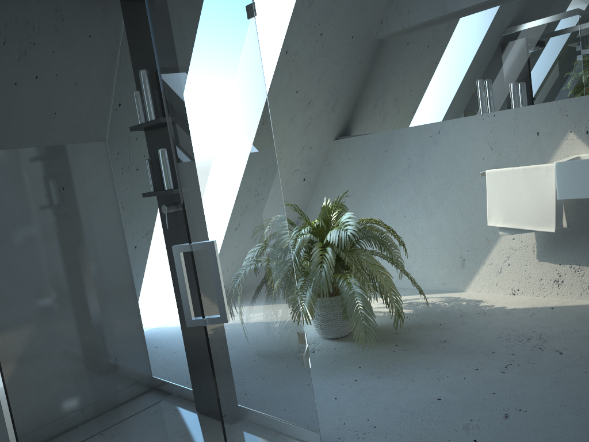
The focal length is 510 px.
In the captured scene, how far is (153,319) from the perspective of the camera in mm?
2698

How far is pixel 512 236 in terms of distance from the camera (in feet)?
11.0

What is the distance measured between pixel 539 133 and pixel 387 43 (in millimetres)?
1332

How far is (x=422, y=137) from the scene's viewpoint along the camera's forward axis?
3663mm

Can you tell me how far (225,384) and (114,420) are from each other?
1856 mm

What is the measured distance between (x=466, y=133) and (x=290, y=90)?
48.3 inches

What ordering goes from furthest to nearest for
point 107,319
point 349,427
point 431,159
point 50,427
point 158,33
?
point 431,159 → point 107,319 → point 50,427 → point 349,427 → point 158,33

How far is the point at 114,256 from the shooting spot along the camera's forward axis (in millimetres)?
2691

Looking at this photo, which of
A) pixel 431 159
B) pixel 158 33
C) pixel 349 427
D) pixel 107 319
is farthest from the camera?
pixel 431 159

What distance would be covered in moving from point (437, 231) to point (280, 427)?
2648 mm

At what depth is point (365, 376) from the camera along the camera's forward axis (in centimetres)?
256

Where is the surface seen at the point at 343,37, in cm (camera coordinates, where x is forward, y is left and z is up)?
(352, -34, 127)

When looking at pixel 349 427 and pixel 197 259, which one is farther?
pixel 349 427

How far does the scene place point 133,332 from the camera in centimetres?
275

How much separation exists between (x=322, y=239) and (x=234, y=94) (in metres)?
1.86

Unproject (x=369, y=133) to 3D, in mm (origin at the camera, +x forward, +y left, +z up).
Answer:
(4099, -603, 705)

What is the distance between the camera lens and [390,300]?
284cm

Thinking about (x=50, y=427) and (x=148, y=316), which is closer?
(x=50, y=427)

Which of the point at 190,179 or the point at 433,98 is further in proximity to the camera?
the point at 433,98

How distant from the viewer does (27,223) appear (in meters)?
2.38

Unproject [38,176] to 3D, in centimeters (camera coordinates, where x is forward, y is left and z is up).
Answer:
(243, 122, 21)

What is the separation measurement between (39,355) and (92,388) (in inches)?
13.0

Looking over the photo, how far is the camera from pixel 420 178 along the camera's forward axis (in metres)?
3.74
